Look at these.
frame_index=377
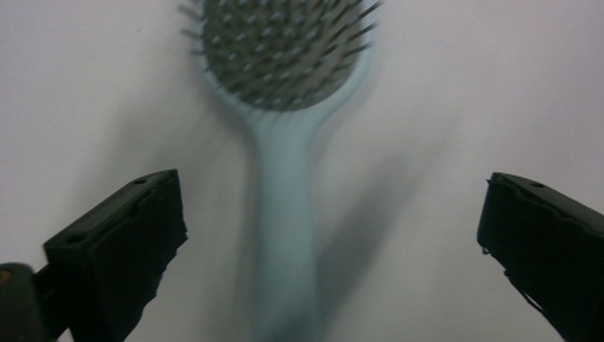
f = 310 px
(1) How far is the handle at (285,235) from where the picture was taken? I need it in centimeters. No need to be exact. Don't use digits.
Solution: thirteen centimetres
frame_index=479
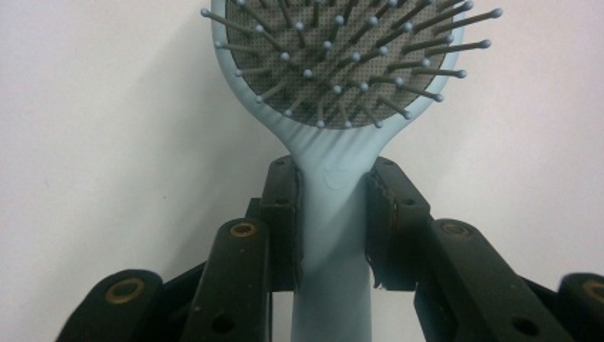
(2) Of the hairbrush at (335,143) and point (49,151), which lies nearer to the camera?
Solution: the hairbrush at (335,143)
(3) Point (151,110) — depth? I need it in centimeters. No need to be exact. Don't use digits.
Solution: eighteen centimetres
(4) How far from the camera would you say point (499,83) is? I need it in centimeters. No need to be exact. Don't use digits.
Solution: eighteen centimetres
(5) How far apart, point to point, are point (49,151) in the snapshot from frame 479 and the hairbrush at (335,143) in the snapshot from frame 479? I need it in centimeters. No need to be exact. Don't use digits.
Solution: eighteen centimetres
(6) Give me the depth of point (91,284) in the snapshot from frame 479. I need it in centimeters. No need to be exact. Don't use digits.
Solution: sixteen centimetres
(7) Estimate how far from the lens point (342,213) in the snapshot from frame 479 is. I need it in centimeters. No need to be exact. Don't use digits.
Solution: nine centimetres
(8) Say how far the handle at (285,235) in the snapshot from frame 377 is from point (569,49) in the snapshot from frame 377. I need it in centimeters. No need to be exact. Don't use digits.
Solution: fourteen centimetres
